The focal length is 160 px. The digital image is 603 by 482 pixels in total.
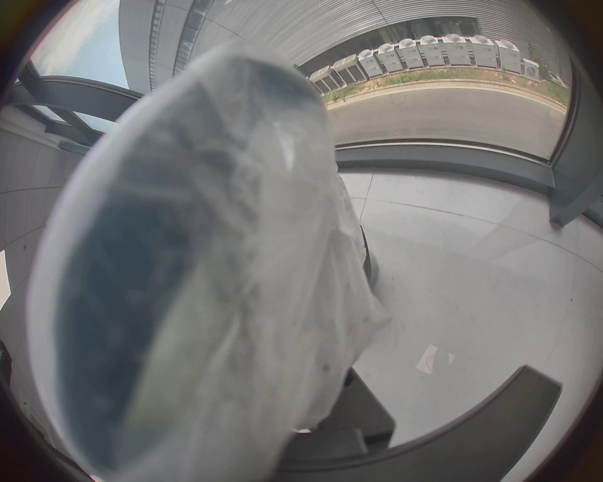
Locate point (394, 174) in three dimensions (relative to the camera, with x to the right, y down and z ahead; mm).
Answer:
(339, -246, 513)

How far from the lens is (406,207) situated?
1.563ft

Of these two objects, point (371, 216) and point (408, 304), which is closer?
point (408, 304)

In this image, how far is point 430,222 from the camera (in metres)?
0.414

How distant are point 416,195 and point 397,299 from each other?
0.343 meters

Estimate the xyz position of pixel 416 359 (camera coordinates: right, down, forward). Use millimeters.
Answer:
(343, 347, 354)

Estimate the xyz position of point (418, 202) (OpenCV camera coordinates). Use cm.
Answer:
(38.0, -12.9, 44.8)

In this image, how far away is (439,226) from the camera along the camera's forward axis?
394 mm

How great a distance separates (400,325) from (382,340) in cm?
7.9

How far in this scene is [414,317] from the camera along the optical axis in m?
0.398

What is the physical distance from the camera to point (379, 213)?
542mm

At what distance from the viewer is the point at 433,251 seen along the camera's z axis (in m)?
0.397

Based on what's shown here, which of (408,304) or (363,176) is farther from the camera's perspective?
(363,176)

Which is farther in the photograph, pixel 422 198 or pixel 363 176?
pixel 363 176

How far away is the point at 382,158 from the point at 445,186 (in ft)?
0.775

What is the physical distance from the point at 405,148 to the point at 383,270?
0.417 meters

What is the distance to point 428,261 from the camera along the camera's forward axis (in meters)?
0.403

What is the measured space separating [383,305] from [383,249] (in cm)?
18.2

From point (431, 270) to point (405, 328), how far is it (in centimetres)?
18.8

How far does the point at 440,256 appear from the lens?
0.380 meters

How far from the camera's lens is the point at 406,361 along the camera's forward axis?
1.220 ft
